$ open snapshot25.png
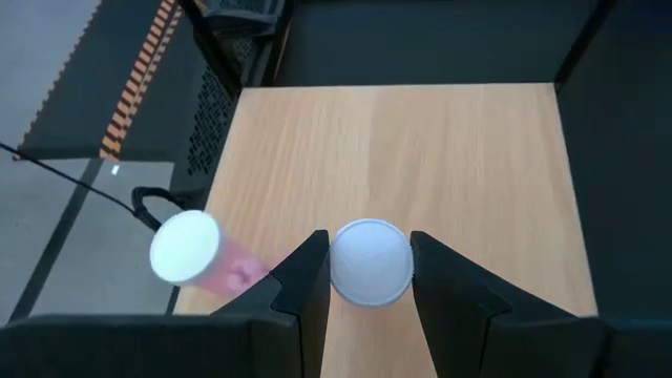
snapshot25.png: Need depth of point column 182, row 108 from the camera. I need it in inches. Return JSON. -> {"value_in": 57.6}
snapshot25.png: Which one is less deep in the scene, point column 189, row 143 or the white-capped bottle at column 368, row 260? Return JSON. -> {"value": "white-capped bottle at column 368, row 260"}
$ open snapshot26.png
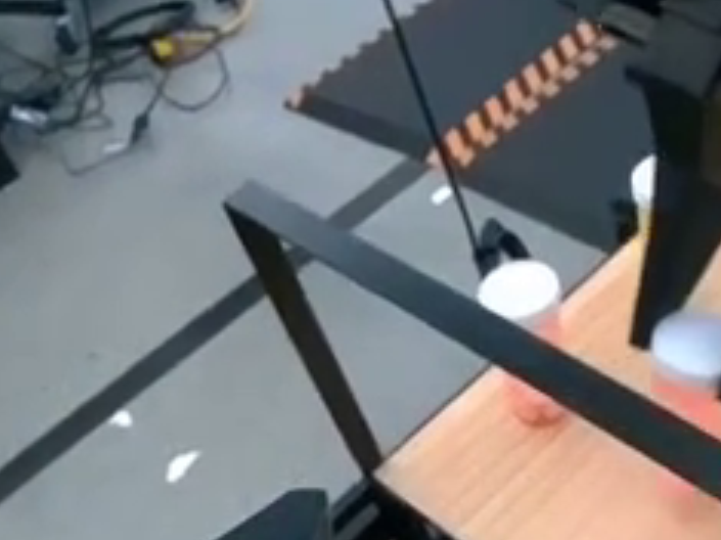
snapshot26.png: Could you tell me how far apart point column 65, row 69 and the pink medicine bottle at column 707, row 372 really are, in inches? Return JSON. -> {"value_in": 101.4}
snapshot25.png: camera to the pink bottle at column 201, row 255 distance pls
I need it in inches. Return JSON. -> {"value_in": 4.7}
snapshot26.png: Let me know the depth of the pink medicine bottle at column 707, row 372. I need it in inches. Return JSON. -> {"value_in": 10.3}
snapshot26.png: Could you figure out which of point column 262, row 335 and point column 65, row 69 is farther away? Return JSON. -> {"value": "point column 65, row 69"}
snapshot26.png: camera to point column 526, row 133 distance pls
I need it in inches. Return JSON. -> {"value_in": 79.0}
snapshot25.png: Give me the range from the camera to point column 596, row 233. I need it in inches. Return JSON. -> {"value_in": 7.8}
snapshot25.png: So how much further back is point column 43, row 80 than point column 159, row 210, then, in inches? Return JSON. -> {"value_in": 23.6}
